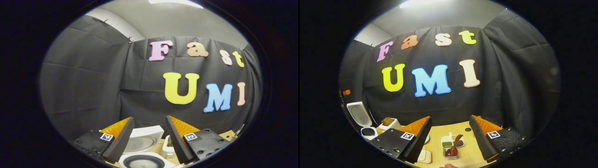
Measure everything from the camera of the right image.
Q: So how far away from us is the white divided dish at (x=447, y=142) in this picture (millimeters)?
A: Approx. 365 mm
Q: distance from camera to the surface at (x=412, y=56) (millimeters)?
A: Approx. 639 mm
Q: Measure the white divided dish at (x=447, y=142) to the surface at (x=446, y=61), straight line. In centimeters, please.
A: Approx. 76.1 cm
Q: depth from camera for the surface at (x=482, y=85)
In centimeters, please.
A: Approx. 69.4 cm
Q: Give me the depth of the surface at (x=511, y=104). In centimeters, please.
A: Approx. 53.8 cm
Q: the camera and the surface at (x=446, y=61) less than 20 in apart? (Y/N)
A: N
